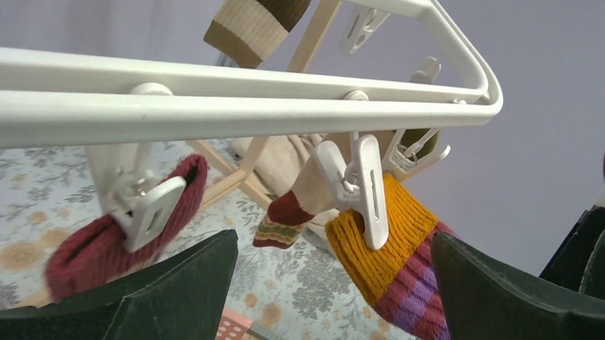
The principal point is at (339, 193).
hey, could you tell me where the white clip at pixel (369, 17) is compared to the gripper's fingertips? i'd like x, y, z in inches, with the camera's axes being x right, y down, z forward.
[0.9, -5.7, 3.7]
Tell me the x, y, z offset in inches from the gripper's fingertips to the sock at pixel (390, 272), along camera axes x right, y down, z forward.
[1.0, 0.7, 0.4]
